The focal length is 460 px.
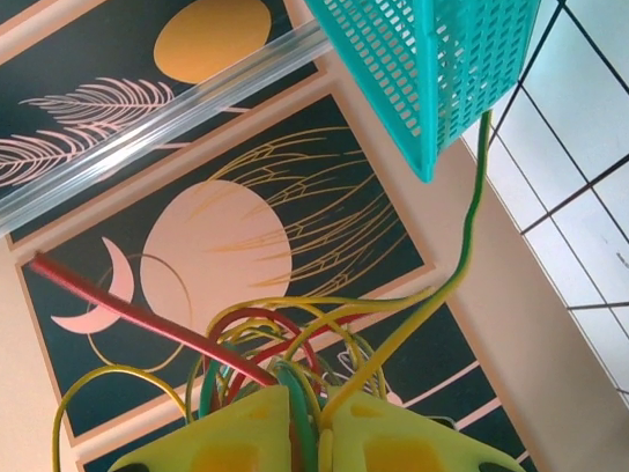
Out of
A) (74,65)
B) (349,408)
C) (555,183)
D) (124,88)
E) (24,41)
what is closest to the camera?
(349,408)

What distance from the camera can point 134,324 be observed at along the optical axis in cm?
72.1

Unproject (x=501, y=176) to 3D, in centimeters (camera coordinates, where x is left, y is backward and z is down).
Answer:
(-21.3, -52.8, -6.8)

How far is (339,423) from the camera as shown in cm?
7.5

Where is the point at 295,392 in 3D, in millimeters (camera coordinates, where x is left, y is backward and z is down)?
(4, -86, 30)

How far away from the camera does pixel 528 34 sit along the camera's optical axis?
0.33 m

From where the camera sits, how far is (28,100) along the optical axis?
23.62 inches

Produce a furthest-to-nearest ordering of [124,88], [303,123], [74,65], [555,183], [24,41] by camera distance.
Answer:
[303,123] → [124,88] → [74,65] → [24,41] → [555,183]

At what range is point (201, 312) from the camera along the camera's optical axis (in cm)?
70.6

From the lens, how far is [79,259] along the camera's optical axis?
0.76m

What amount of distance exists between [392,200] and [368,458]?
63.4cm

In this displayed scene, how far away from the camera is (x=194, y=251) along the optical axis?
726mm

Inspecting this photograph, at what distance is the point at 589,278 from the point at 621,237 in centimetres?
10.0

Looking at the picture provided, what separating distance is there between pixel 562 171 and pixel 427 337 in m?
0.32

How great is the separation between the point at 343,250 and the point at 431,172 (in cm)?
32.2

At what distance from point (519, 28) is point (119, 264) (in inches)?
25.91

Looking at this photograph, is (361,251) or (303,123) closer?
(361,251)

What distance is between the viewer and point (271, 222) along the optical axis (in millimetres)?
713

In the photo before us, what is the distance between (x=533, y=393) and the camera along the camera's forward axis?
0.60 m

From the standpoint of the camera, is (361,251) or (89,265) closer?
(361,251)

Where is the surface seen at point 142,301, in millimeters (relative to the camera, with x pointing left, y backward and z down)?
(277, -726, 105)

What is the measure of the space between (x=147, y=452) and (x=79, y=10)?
1.954 ft

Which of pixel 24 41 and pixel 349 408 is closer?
pixel 349 408
